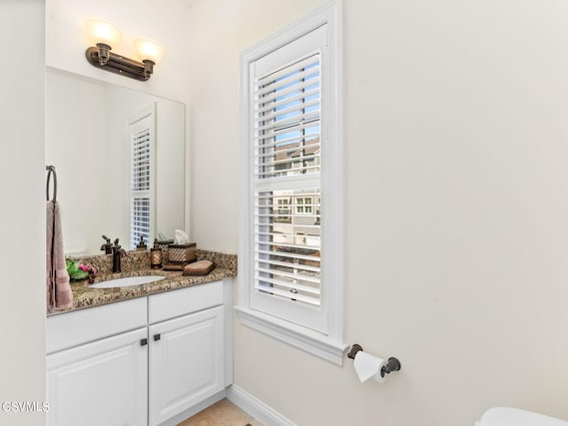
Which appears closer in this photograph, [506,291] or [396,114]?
[506,291]

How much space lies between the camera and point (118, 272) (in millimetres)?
2002

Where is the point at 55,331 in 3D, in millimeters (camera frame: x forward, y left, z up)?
(1341, 1014, -526)

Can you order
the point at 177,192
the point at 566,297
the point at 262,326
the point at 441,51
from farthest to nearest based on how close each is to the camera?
the point at 177,192 > the point at 262,326 > the point at 441,51 > the point at 566,297

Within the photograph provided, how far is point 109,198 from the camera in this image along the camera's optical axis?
2083 mm

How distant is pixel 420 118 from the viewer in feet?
4.13

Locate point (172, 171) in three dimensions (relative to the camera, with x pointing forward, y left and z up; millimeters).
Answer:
(2358, 870, 325)

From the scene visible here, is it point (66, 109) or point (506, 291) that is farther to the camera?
point (66, 109)

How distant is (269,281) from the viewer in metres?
1.81

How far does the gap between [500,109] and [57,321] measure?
198 centimetres

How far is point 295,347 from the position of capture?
170 centimetres

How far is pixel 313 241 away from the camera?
1614 millimetres

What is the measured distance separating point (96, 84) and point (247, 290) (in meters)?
1.68

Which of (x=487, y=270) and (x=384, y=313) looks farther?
(x=384, y=313)

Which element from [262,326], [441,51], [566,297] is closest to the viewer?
[566,297]

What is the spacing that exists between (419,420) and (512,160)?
1.08 meters

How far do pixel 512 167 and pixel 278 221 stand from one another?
1.13 metres

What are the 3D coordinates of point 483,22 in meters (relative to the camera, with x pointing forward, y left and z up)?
(1.11, -0.72, 0.69)

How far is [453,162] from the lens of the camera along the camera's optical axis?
1179mm

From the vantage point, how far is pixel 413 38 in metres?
1.28

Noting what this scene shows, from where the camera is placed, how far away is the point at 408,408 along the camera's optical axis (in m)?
1.29

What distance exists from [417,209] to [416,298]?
375mm

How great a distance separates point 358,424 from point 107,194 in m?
2.02
